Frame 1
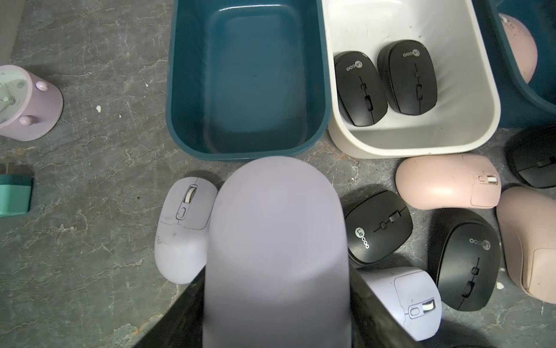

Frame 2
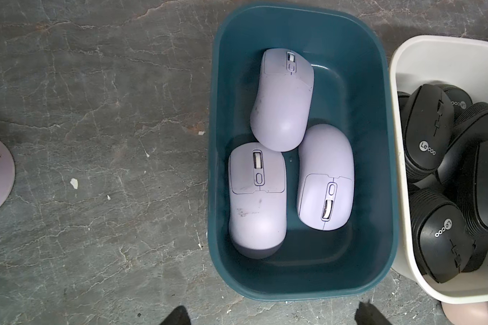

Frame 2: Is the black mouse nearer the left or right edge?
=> right
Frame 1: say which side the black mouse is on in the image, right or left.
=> right
